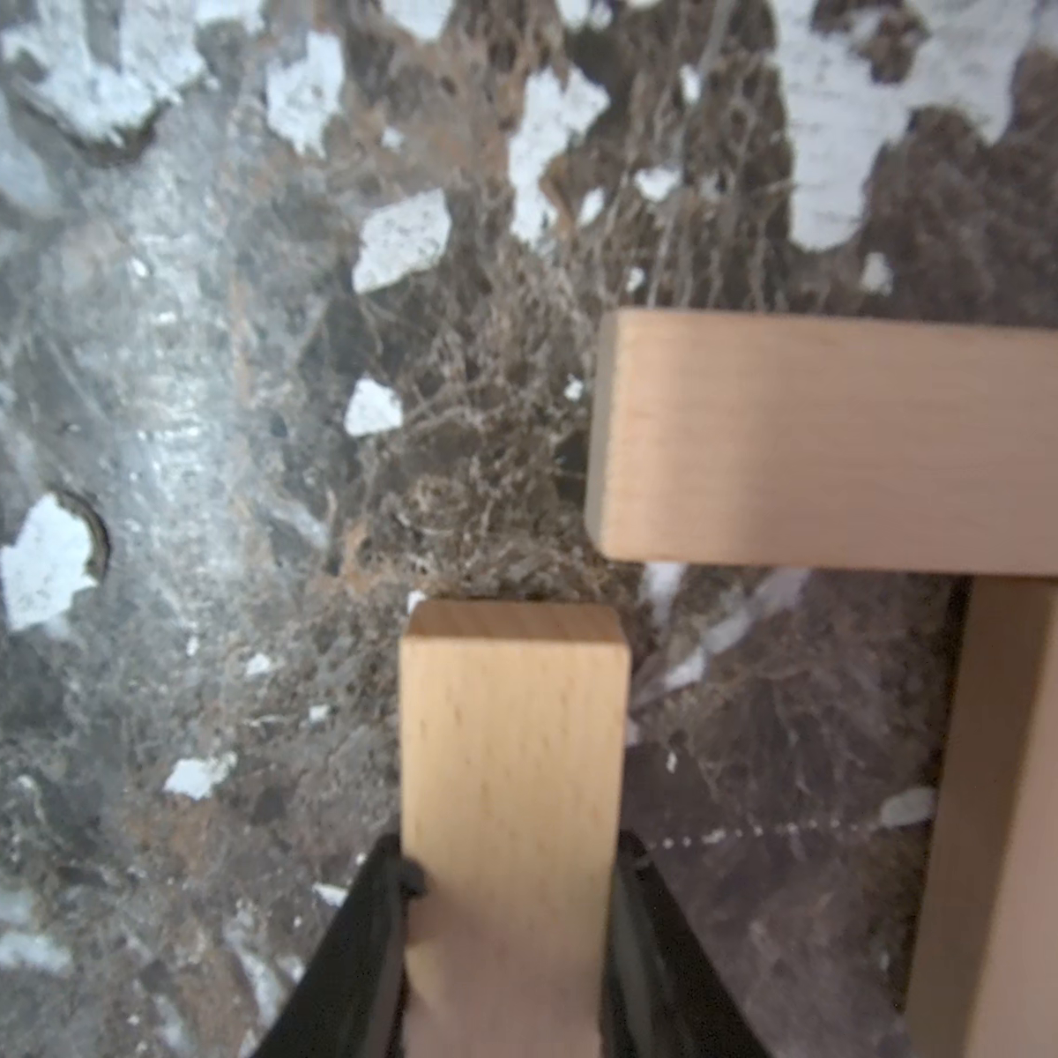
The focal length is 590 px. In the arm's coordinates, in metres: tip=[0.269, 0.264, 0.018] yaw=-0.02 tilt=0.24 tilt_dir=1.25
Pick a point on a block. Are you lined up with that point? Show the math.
Block: pixel (513, 724)
Where the gripper would land: (506, 869)
Gap right in the picture ≈ 0.000 m
Gap up in the picture ≈ 0.031 m
Picture right, in the arm's axes = (cos(yaw), sin(yaw)) = (cos(-0.02), sin(-0.02)) = (1.000, -0.020)
Picture up, in the arm's axes = (-sin(yaw), cos(yaw)) = (0.020, 1.000)
Move = gap right × picture right + gap up × picture up = 0.000 × (1.000, -0.020) + 0.031 × (0.020, 1.000) = (0.001, 0.031) m
New position = tip + move = (0.269, 0.264) + (0.001, 0.031) = (0.270, 0.295) m
Distance to move = √(0.001² + 0.031²) = 0.031 m
Lined up (within 0.02 m)? 0.031 ≥ 0.02, so no
